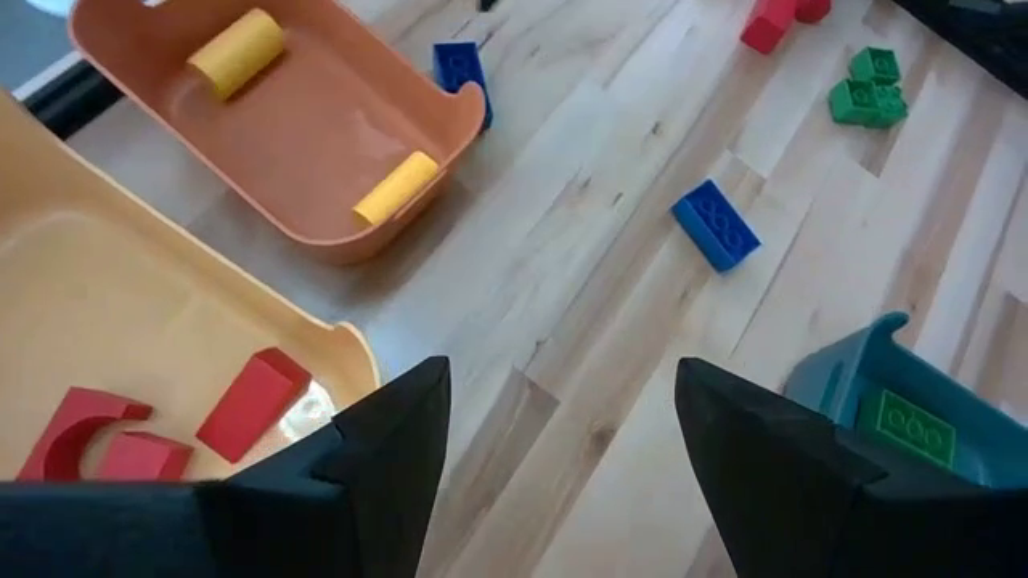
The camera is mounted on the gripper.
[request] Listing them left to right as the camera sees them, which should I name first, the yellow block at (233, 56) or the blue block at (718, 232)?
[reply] The yellow block.
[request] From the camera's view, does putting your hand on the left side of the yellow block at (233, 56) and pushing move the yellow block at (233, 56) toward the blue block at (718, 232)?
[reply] Yes.
